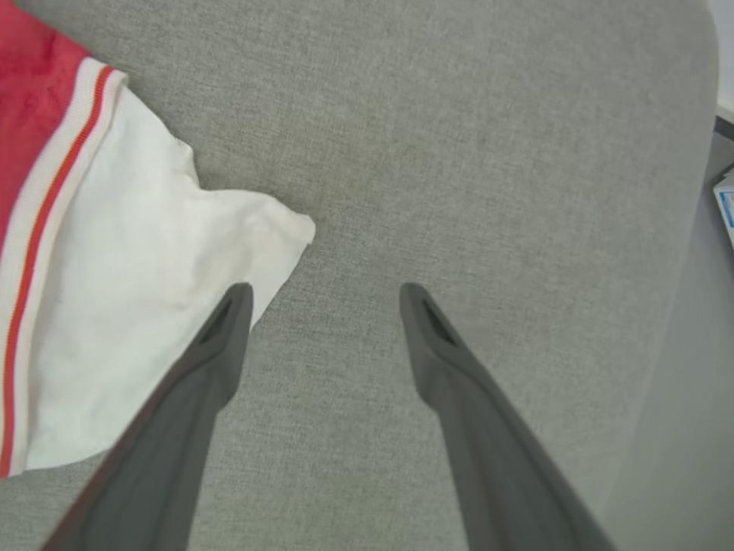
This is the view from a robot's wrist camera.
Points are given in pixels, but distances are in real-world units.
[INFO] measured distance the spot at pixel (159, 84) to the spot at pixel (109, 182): 4.5 cm.
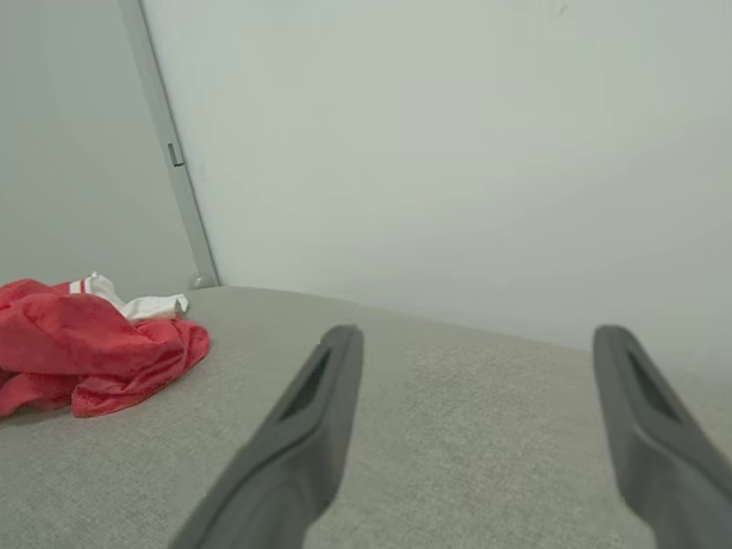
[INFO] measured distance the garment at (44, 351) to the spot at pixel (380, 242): 46.2 cm.
